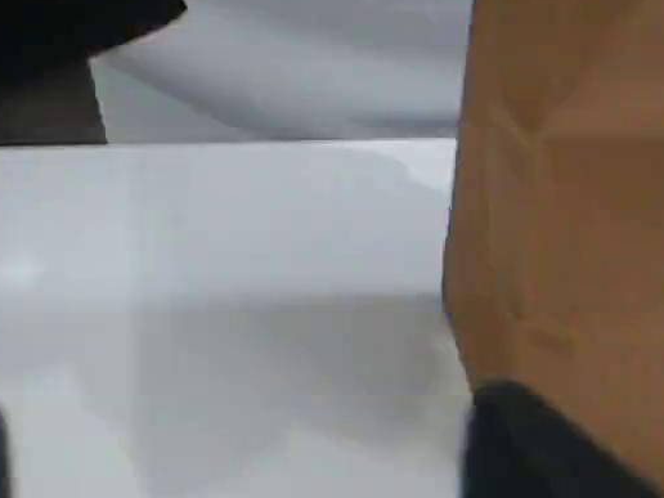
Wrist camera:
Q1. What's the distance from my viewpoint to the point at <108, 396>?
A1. Approximately 0.478 m.

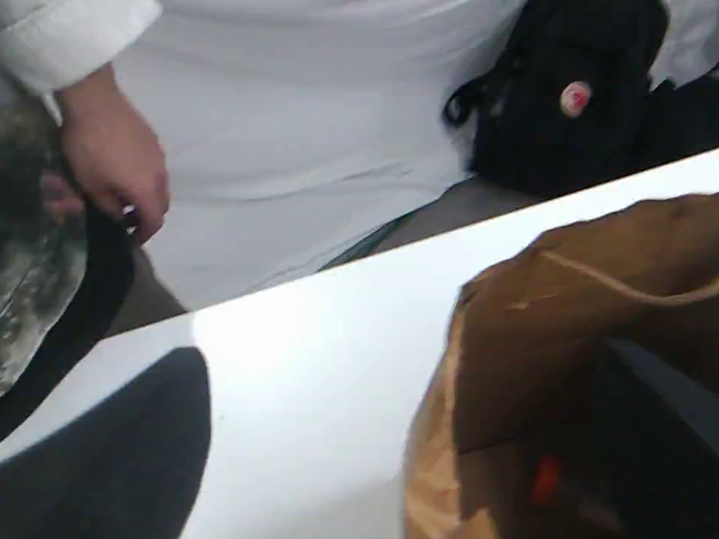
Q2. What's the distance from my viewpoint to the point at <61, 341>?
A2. Approximately 0.564 m.

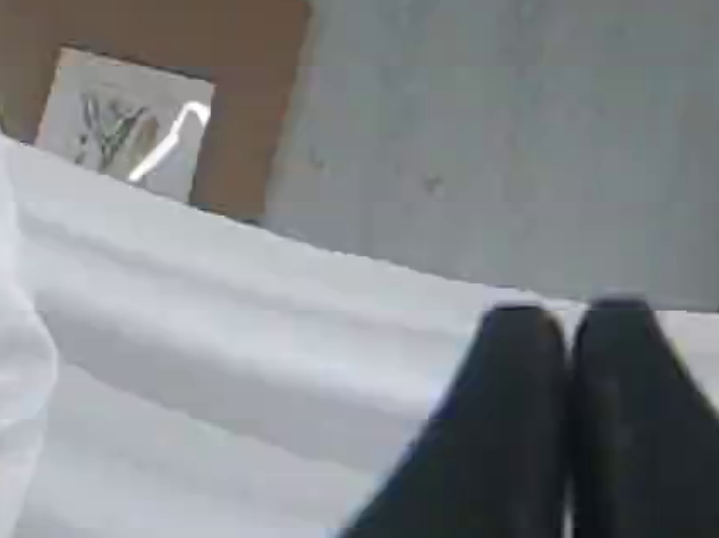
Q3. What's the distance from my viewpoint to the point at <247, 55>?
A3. Approximately 3.543 m.

